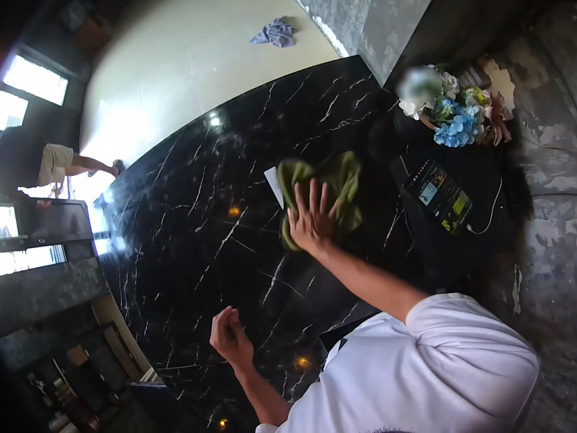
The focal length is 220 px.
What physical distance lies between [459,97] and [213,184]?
71.8 cm

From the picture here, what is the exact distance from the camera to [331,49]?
1.474 metres

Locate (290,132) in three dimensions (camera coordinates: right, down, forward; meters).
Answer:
(0.001, -0.234, 0.596)

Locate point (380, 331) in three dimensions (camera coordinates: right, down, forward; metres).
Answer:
(0.193, 0.250, 0.405)

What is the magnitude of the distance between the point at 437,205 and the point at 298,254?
15.00 inches

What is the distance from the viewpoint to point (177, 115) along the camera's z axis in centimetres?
151.7

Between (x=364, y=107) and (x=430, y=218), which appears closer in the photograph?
(x=430, y=218)

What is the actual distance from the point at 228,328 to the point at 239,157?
447 millimetres

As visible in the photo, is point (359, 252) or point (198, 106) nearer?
point (359, 252)

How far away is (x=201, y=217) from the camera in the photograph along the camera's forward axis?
62.8 centimetres

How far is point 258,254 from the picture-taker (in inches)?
23.79

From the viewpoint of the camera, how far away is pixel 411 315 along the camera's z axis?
28.7cm

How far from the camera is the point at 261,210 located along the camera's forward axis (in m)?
0.602

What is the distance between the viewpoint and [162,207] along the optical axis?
0.651 meters

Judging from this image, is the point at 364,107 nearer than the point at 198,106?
Yes

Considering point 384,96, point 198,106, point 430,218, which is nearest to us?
point 430,218

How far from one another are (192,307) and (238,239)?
0.293 m

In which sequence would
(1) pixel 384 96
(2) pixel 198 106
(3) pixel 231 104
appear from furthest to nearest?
(2) pixel 198 106
(3) pixel 231 104
(1) pixel 384 96

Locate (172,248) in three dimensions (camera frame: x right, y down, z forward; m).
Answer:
(-0.376, 0.100, 0.645)

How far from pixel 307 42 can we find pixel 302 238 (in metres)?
1.890

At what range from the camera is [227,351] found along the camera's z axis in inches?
14.20

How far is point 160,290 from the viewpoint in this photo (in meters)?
0.656

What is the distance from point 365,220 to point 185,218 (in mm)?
529
